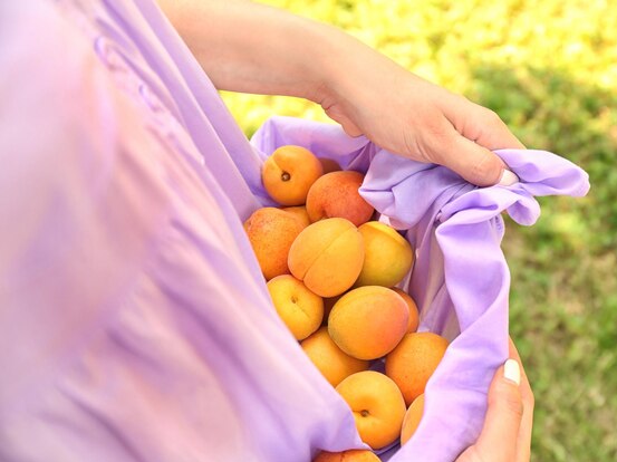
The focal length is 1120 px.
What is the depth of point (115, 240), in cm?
44.9
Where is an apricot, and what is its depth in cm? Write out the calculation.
Position in the image: (368, 321)
Edges: (330, 336), (406, 306)
Size in pixels = √((406 - 330)² + (336 - 306)²) = 82 px
Physical size ≈ 4.9 cm
Distance = focal length × physical size / size in pixels = 1120 × 4.9 / 82 = 66.9 cm
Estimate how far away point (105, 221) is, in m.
0.444
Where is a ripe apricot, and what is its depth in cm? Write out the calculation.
Position in the image: (374, 406)
Edges: (358, 373), (391, 442)
Size in pixels = √((391 - 358)² + (442 - 373)²) = 76 px
Physical size ≈ 4.4 cm
Distance = focal length × physical size / size in pixels = 1120 × 4.4 / 76 = 64.8 cm
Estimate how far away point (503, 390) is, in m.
0.650
